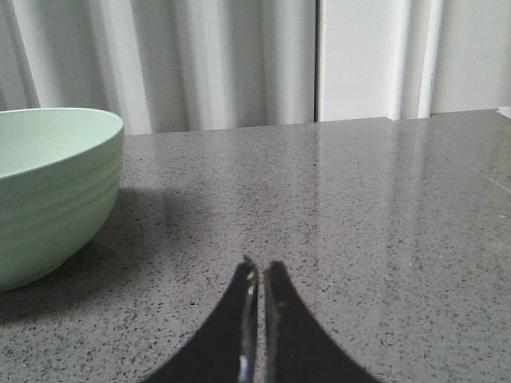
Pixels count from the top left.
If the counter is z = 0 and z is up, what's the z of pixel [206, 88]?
Its height is 6.1 cm.
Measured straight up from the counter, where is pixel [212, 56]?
It's 11.0 cm up.
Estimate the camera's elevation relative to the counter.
The camera is at 16.4 cm.
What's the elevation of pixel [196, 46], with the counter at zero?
Its height is 12.5 cm.
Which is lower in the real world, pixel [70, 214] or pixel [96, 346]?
Pixel [96, 346] is lower.
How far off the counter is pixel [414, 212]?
Its height is 0.0 cm.
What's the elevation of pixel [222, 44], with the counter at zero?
It's 12.7 cm up.
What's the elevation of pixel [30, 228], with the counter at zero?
Its height is 6.0 cm.
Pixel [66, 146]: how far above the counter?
It's 6.3 cm up.
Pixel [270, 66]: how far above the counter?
It's 8.9 cm up.
